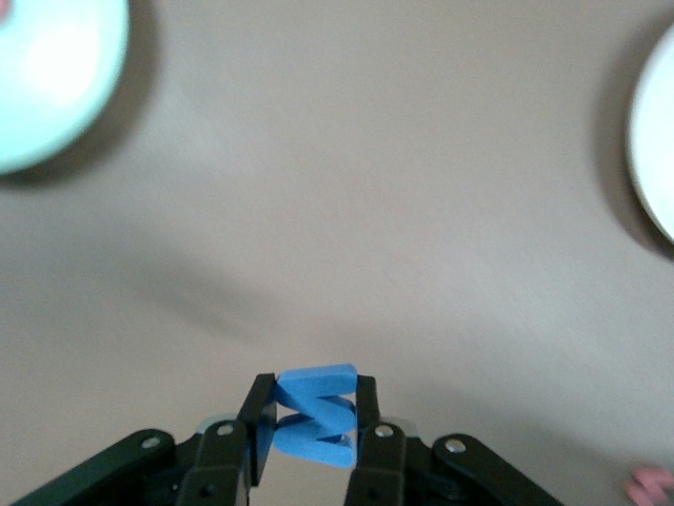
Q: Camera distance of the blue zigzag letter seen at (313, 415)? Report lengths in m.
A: 0.148
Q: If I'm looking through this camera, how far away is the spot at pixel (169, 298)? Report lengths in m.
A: 0.285
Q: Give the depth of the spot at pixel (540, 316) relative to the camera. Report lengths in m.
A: 0.301
